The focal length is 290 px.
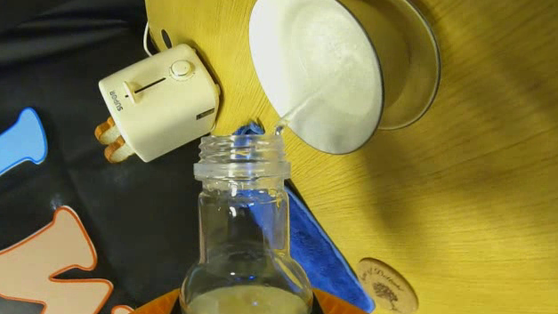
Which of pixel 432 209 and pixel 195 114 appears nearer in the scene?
pixel 432 209

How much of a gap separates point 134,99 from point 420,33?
40.2cm

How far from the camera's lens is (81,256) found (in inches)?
17.06

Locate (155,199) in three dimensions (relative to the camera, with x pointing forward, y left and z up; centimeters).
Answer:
(53.2, 25.0, -9.7)

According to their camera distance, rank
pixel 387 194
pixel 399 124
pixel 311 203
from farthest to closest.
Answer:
pixel 311 203 → pixel 387 194 → pixel 399 124

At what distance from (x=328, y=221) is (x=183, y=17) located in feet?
1.461

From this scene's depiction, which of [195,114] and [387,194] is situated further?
[195,114]

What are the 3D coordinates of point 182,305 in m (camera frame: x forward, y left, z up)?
(0.104, 0.041, -0.074)

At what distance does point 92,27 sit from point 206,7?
1.372 feet

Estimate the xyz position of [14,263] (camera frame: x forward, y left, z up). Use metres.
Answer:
(0.363, 0.555, -0.249)

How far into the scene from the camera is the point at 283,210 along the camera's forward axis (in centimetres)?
11.0

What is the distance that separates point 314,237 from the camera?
1.363 feet

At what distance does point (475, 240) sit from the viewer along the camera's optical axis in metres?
0.168

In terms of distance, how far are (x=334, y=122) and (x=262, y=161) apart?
0.061m

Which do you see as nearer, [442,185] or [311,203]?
[442,185]

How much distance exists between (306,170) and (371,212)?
4.34 inches

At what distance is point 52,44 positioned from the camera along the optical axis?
1.583 ft

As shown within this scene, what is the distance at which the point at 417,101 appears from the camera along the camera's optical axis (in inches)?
5.84

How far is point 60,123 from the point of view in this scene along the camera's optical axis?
508mm

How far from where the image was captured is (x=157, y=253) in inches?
19.43

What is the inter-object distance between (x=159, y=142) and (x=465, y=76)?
0.468m

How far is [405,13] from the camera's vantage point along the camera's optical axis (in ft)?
0.396

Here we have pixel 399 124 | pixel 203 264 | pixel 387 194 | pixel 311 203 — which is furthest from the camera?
pixel 311 203
